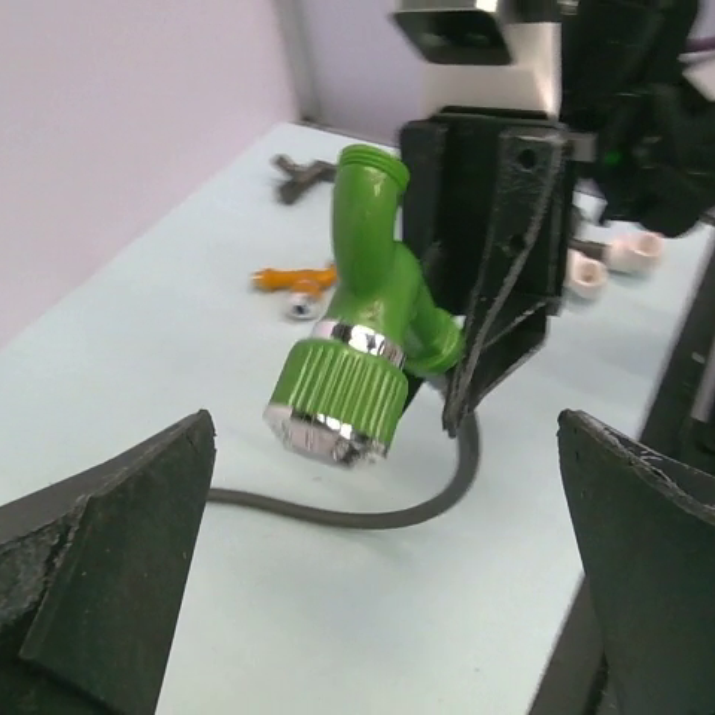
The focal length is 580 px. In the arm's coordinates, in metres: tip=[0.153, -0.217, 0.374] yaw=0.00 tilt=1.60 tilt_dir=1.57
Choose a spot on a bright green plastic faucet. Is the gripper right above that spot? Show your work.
Bright green plastic faucet: at (335, 408)
Going straight down, the gripper lands at: (445, 711)
Error right in the picture ≈ -0.014 m
Error up in the picture ≈ 0.007 m
Picture right, in the arm's axes = (cos(yaw), sin(yaw)) = (cos(0.00), sin(0.00)) = (1.000, 0.000)
Picture up, in the arm's axes = (-sin(yaw), cos(yaw)) = (0.000, 1.000)
Move = error right × picture right + error up × picture up = -0.014 × (1.000, 0.000) + 0.007 × (0.000, 1.000) = (-0.014, 0.007) m
New position = tip + move = (0.153, -0.217) + (-0.014, 0.007) = (0.139, -0.210) m
Distance to move = √((-0.014)² + 0.007²) = 0.016 m
Lined up (within 0.02 m)? 0.016 < 0.02, so yes
